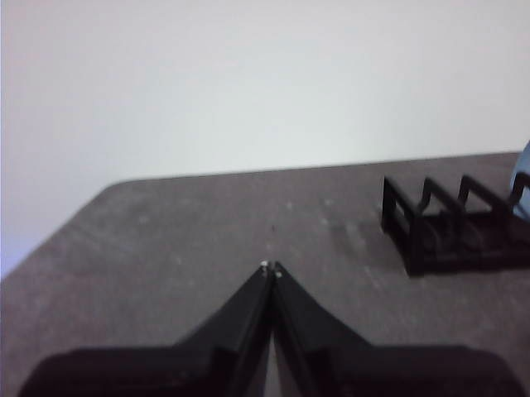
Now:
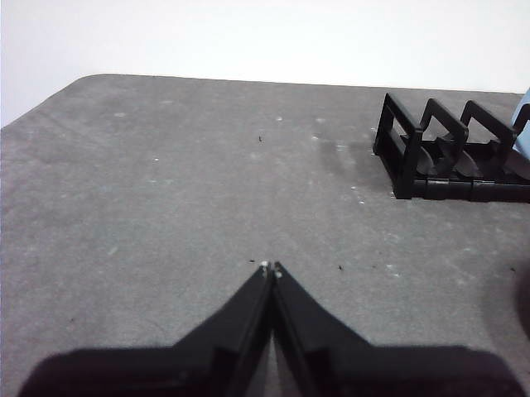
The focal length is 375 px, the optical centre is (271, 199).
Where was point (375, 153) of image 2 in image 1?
[383, 231]
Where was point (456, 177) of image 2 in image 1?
[464, 250]
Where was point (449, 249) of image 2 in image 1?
[467, 327]
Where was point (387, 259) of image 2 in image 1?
hidden
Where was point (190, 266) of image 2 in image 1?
hidden
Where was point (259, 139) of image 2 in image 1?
[272, 228]
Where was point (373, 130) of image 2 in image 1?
[379, 207]
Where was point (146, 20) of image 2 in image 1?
[163, 131]
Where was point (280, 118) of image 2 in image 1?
[290, 205]
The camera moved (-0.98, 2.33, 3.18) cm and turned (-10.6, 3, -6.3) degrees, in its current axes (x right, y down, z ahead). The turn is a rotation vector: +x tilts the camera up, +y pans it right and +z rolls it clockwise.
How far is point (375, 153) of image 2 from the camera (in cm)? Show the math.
Same point in image 1: (383, 231)
Lens distortion: small
Without the rotation = (383, 231) rotated by (10.6, -3, 6.3) degrees = (361, 172)
Shift in y = 172 − 153 = 19 px
Pixels from centre = 172 − 199 = -27 px
Depth = (focal length × move down − pixels from centre × move ahead) / shift = (375 × 2.33 − (-27) × 3.18) / 19 = (873.75 − (-85.86)) / 19 = 959.61 / 19 = 50.5 cm
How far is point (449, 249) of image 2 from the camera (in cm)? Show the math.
Same point in image 1: (467, 327)
Lens distortion: small
Without the rotation = (467, 327) rotated by (10.6, -3, 6.3) degrees = (424, 269)
Shift in x = 424 − 449 = -25 px
Pixels from centre = 424 − 271 = 153 px
Depth = (focal length × move right − pixels from centre × move ahead) / shift = (375 × (-0.98) − 153 × 3.18) / (-25) = (-367.5 − 486.54) / (-25) = -854.04 / (-25) = 34.2 cm
